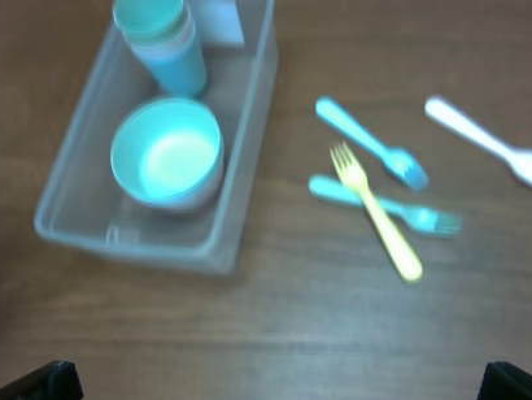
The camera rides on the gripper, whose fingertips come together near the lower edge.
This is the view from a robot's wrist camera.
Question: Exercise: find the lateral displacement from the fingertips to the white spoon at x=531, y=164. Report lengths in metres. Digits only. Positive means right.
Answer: +0.256

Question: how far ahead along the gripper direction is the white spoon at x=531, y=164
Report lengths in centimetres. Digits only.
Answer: 33.9

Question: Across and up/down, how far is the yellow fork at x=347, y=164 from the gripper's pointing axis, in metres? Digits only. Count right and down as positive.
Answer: +0.077, +0.050

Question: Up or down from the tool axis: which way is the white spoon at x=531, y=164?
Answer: down

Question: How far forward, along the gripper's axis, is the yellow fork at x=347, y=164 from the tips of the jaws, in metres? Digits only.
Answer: 0.370

